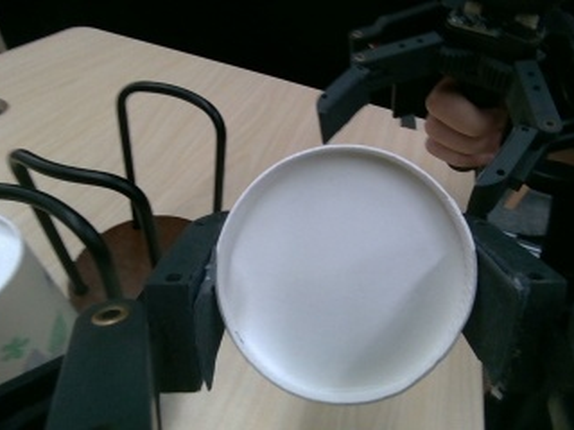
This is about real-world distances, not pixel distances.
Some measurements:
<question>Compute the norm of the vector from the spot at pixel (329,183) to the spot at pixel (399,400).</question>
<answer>about 0.206 m</answer>
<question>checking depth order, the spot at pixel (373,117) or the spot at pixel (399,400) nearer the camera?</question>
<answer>the spot at pixel (399,400)</answer>
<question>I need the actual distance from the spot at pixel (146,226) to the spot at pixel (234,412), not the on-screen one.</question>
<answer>about 0.121 m</answer>
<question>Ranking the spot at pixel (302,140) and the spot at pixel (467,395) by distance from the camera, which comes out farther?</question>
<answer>the spot at pixel (302,140)</answer>
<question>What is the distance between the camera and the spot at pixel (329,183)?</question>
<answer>about 0.084 m</answer>
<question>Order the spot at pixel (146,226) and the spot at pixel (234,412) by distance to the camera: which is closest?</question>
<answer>the spot at pixel (146,226)</answer>
